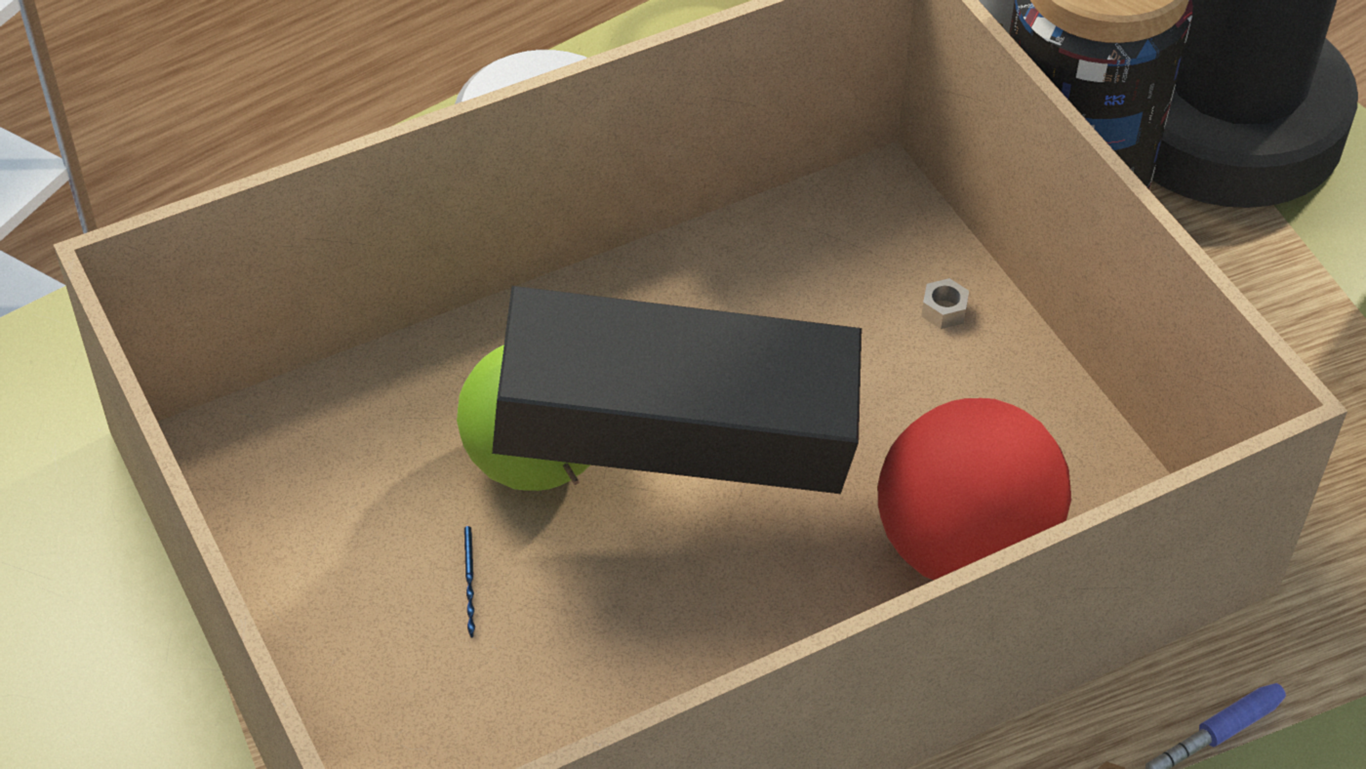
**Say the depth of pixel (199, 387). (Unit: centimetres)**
I'd say 98.2cm.

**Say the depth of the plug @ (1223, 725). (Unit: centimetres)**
I'd say 88.7cm.

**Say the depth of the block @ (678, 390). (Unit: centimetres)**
I'd say 87.4cm.

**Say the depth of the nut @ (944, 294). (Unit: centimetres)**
I'd say 103.0cm.

